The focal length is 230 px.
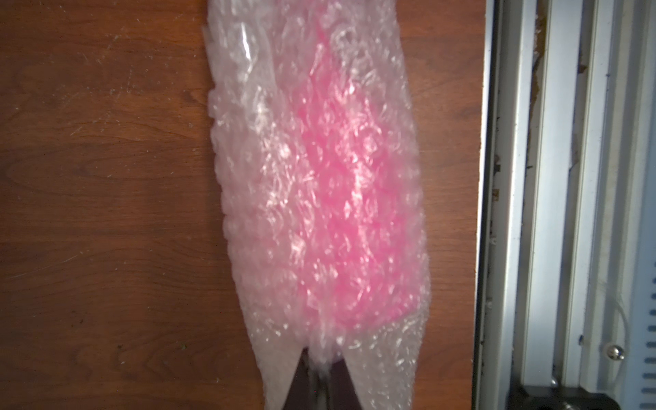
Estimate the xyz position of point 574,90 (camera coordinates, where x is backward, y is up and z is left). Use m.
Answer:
(-0.155, 0.076, -0.169)

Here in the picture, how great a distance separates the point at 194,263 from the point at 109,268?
0.064 m

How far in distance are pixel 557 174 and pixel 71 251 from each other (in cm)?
35.1

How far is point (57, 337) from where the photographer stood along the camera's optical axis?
0.569 ft

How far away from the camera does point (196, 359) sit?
172 mm

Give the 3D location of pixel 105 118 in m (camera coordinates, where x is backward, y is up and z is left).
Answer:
(-0.160, 0.060, 0.152)

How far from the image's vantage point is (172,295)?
6.65 inches

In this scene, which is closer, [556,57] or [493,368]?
[556,57]

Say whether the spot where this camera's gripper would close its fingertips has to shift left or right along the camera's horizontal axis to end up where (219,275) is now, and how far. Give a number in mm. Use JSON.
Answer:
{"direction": "left", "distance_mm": 76}

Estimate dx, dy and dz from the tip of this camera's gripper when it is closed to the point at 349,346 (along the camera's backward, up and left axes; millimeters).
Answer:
(-30, -19, -14)

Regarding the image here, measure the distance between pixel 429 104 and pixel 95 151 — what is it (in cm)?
23.5

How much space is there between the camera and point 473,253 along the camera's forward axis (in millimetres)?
165

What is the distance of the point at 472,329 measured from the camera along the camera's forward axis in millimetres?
168

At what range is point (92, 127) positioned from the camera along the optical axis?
16.1cm

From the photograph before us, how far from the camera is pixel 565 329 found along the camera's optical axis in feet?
0.551

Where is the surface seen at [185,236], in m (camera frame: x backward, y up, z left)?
(-0.165, -0.018, 0.099)

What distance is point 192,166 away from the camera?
0.529ft

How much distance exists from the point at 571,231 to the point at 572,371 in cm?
9.9

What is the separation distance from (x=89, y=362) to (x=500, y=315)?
0.312 meters

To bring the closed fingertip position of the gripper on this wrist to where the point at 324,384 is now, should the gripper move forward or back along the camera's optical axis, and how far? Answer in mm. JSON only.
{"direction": "back", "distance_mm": 23}

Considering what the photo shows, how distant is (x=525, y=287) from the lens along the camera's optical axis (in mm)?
167

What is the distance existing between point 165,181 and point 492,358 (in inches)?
10.66

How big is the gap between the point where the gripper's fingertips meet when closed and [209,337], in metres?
0.120
